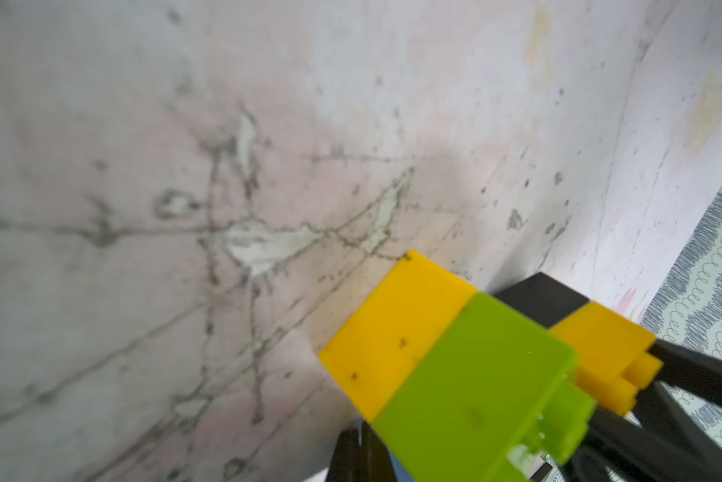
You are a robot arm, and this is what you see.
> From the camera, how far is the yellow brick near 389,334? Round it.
I'd estimate 7 cm.
